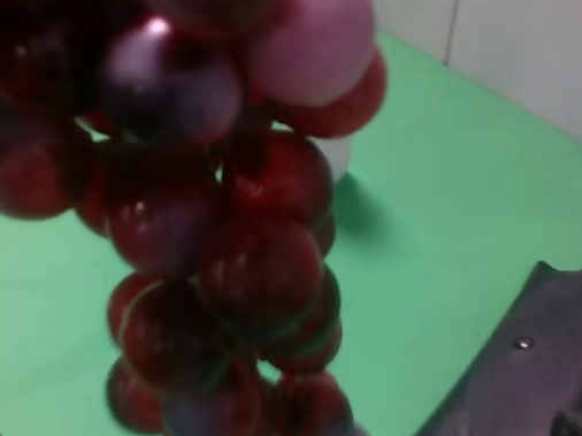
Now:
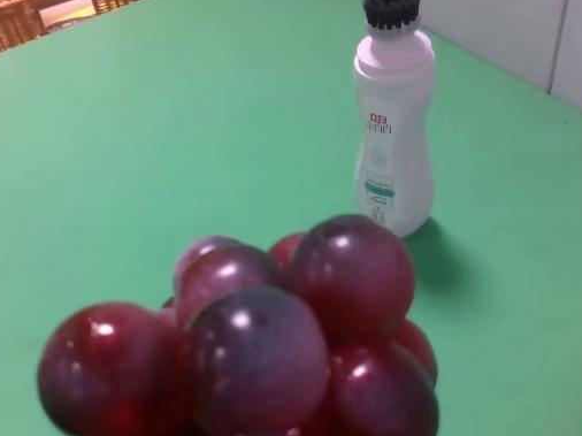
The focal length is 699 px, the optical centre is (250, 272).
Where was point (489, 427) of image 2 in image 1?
[401, 345]
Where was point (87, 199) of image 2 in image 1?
hidden
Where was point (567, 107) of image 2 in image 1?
[462, 78]
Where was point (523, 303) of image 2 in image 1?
[427, 244]
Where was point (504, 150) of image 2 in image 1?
[409, 115]
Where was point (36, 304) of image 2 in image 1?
out of view
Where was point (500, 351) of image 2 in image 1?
[409, 284]
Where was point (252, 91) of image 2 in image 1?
hidden
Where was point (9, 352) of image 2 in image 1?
out of view
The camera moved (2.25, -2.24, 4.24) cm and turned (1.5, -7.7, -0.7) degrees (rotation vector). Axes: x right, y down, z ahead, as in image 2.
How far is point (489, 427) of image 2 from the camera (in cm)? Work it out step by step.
Match in image 1: (401, 345)
Lens distortion: small
With the camera's turn undone = (401, 345) rotated by (-1.5, 7.7, 0.7) degrees = (502, 369)
Disparity in y = 369 - 427 = -58 px
Pixels from centre = 369 - 272 = 97 px
Depth = (focal length * move down - pixels from centre * move ahead) / disparity = (699 * (-2.24) - 97 * 4.24) / (-58) = (-1565.76 - 411.28) / (-58) = -1977.04 / (-58) = 34.1 cm
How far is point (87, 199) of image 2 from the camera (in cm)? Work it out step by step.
Match in image 1: hidden, so can't triangulate
Depth ≈ 49.8 cm
